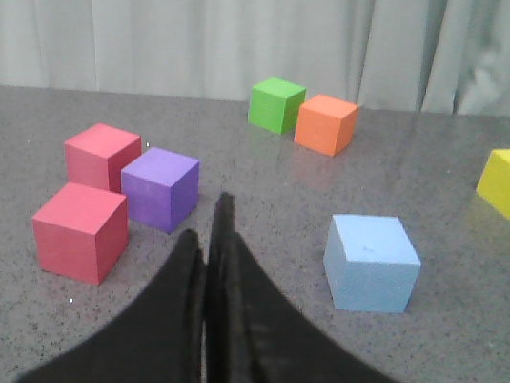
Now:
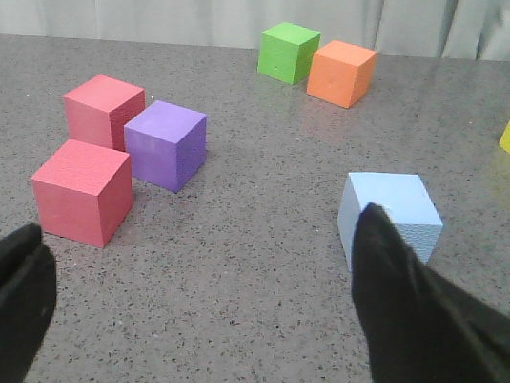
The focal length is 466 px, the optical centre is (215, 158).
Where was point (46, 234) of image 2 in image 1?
[43, 272]
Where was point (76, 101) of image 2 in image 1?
[76, 147]
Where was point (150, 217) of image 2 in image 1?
[144, 256]
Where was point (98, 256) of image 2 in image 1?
[93, 293]
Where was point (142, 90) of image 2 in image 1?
[138, 137]
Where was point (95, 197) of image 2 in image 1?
[93, 236]
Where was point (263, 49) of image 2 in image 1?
[253, 101]
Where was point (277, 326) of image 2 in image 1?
hidden
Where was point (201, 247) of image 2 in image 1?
hidden
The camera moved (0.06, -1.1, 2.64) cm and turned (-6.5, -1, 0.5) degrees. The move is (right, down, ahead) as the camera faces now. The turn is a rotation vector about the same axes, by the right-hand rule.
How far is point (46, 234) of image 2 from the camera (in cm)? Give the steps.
Match in image 1: (43, 272)
Lens distortion: small
Corrected for the turn = (43, 272) rotated by (6.5, 1, -0.5) degrees = (56, 218)
Disparity in y = 218 - 234 = -16 px
Pixels from centre = 218 - 158 = 60 px
Depth = (focal length · move down - pixels from centre · move ahead) / disparity = (466 · (-1.1) - 60 · 2.64) / (-16) = (-512.6 - 158.4) / (-16) = -671 / (-16) = 41.9 cm
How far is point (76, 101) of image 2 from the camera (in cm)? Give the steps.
Match in image 1: (76, 147)
Lens distortion: small
Corrected for the turn = (76, 147) rotated by (6.5, 1, -0.5) degrees = (83, 95)
Disparity in x = 83 - 76 = 7 px, too small to triangulate
Depth ≈ 48.0 cm
